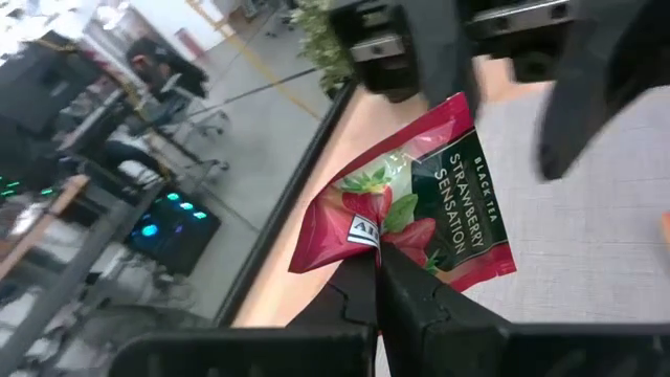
Q1. Determine whether pixel 527,168 or pixel 428,125 is closer to the camera.
A1. pixel 428,125

Q2. Pixel 254,89 closer than pixel 107,138? Answer yes or no.
A2. no

Q3. Who's farther from the camera here, pixel 529,336 or pixel 111,83?
A3. pixel 111,83

Q4. what is distance of pixel 64,168 to the camera
Measure in m.
A4. ~2.34 m

Q5. Give an estimate of the distance between pixel 64,168 and pixel 254,89. Measure in m.
A5. ~2.31 m

Q6. Using depth, how far is pixel 111,83 from pixel 107,138? Measure in m.
A6. ~0.42 m

